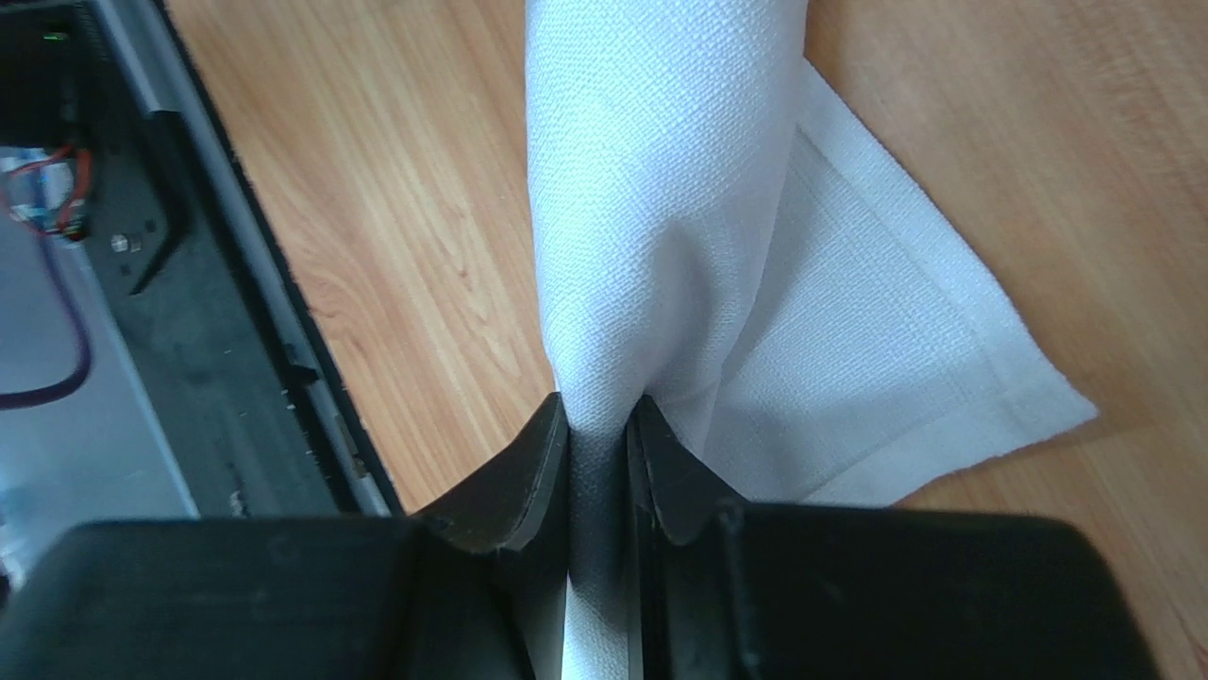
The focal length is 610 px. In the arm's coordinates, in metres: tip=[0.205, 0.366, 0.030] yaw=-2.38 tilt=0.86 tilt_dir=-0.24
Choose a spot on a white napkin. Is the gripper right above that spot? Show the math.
White napkin: pixel (769, 291)
Going straight down, the gripper lands at: (625, 393)
Gap right in the image ≈ 0.039 m
Gap up in the image ≈ 0.029 m
Image right, in the arm's axes = (cos(yaw), sin(yaw)) = (cos(-2.38), sin(-2.38)) = (-0.724, -0.690)
Image up, in the arm's axes = (-sin(yaw), cos(yaw)) = (0.690, -0.724)
Move = gap right · image right + gap up · image up = 0.039 · (-0.724, -0.690) + 0.029 · (0.690, -0.724) = (-0.008, -0.048) m
New position = tip + move = (0.205, 0.366) + (-0.008, -0.048) = (0.197, 0.318) m
Length of the move = √((-0.008)² + (-0.048)²) = 0.049 m
Lined up (within 0.02 m)? 0.049 ≥ 0.02, so no
